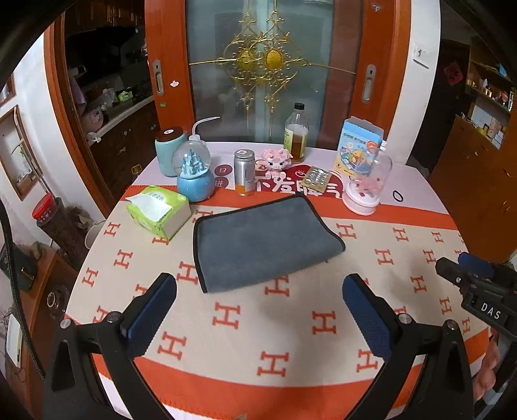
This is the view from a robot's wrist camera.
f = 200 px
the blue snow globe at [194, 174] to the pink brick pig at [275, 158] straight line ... 8.8 in
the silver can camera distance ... 18.9 in
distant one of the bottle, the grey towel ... the bottle
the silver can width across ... 2.1 in
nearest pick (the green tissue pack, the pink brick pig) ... the green tissue pack
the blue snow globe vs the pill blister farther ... the pill blister
